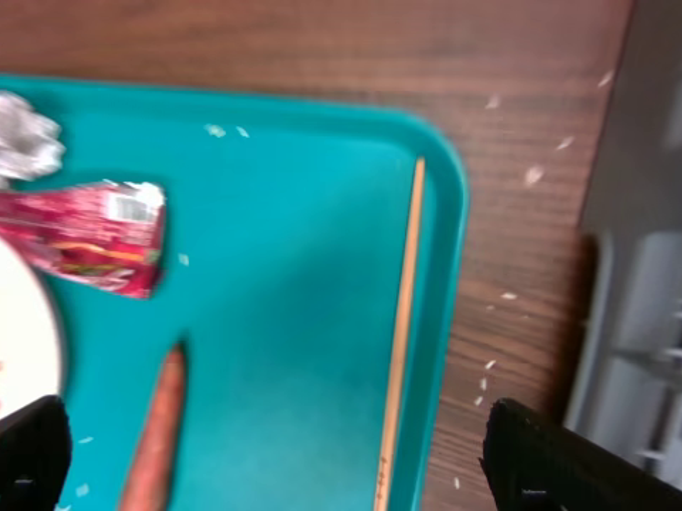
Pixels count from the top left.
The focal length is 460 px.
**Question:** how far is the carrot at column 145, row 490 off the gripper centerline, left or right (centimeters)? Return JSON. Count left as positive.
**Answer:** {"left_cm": 7.9}

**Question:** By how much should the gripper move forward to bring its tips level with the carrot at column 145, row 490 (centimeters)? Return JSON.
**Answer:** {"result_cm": 11.8}

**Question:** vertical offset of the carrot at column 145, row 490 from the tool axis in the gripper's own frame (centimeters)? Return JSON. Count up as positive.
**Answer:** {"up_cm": -17.2}

